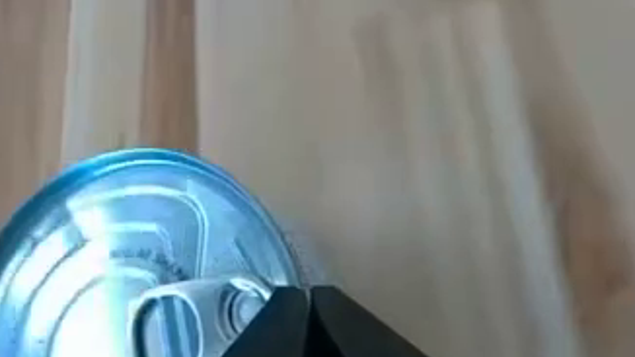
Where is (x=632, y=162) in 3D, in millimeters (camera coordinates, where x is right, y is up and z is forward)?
(78, 4, 165)

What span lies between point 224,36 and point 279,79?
25 millimetres

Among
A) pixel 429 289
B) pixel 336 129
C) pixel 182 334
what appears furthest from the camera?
pixel 336 129

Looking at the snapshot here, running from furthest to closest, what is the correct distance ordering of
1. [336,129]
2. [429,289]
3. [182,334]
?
[336,129] > [429,289] > [182,334]

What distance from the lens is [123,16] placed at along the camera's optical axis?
8.12 inches

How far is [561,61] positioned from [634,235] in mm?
50

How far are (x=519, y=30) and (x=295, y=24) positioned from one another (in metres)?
0.064

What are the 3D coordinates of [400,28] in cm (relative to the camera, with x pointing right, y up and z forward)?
(2.3, 4.4, 19.0)

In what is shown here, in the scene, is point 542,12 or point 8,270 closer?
point 8,270

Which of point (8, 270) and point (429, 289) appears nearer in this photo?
point (8, 270)

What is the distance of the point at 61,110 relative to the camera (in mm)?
195

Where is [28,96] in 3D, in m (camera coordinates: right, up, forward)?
(-0.095, 0.027, 0.199)

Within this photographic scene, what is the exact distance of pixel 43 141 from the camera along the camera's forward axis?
0.191 m

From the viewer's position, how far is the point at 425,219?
0.166m

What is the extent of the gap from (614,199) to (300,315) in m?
0.104

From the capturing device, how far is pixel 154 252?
13.7 cm

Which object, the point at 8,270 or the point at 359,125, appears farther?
the point at 359,125

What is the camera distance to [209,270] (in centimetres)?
13.4

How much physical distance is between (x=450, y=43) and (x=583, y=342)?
0.087 m

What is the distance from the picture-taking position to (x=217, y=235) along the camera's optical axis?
13.7cm

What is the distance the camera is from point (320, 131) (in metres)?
0.180

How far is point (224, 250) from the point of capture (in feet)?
0.444
